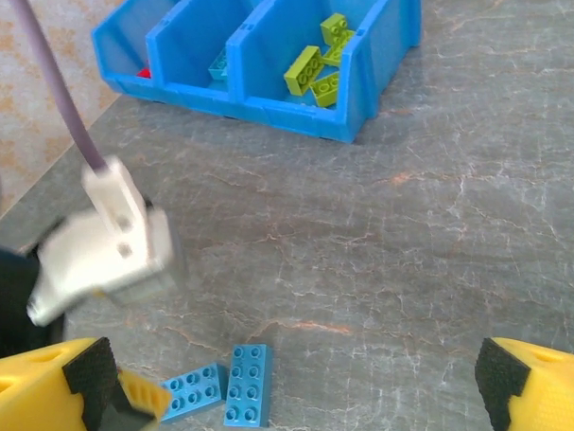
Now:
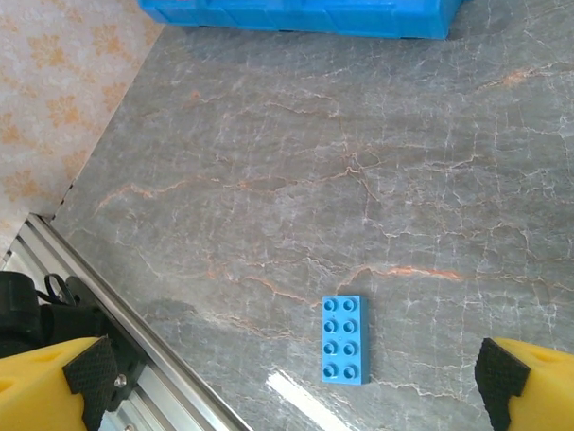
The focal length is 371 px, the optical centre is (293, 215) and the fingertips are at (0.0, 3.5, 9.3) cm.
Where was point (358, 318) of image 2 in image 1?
[263, 364]
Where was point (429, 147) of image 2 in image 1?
[335, 224]
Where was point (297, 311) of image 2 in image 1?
[209, 360]
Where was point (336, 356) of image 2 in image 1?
[239, 400]
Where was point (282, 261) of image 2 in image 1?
[200, 313]
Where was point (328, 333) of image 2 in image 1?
[234, 378]
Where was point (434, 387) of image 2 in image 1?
[323, 430]
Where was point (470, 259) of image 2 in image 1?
[359, 316]
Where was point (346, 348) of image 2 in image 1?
[249, 391]
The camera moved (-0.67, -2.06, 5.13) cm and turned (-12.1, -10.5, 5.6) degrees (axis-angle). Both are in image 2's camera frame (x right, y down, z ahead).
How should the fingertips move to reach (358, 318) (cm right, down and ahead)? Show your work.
Match in image 1: (263, 364)
Lens distortion: small
Corrected for the turn = (263, 364) rotated by (12.1, 10.5, -5.6) degrees = (341, 278)
Shift in y = 278 - 318 = -40 px
Pixels from centre = 278 - 215 = 63 px
Depth = (focal length · move down - pixels from centre · move ahead) / shift = (371 · (-2.06) - 63 · 5.13) / (-40) = (-764.26 - 323.19) / (-40) = -1087.45 / (-40) = 27.2 cm
Right of the camera = (x - centre x) · depth / focal length = (358 - 293) · 27.2 / 371 = 4.8 cm
Down from the camera = (y - centre y) · depth / focal length = (318 - 215) · 27.2 / 371 = 7.6 cm
Offset = (right, down, depth) - fingertips = (4.8, 7.6, 27.2) - (0.0, 3.5, 9.3) = (4.8, 4.1, 17.9) cm
Would the fingertips close on that exact spot? no
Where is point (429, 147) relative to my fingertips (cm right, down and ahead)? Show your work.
Match in image 1: (335, 224)
Lens distortion: small, but there's too little parallax to triangulate reliably
Depth by eye ≈ 31.4 cm
Right of the camera = (x - centre x) · depth / focal length = (429 - 293) · 31.4 / 371 = 11.5 cm
Down from the camera = (y - centre y) · depth / focal length = (147 - 215) · 31.4 / 371 = -5.8 cm
Offset = (right, down, depth) - fingertips = (11.5, -5.8, 31.4) - (0.0, 3.5, 9.3) = (11.5, -9.3, 22.1) cm
Would the fingertips close on that exact spot? no
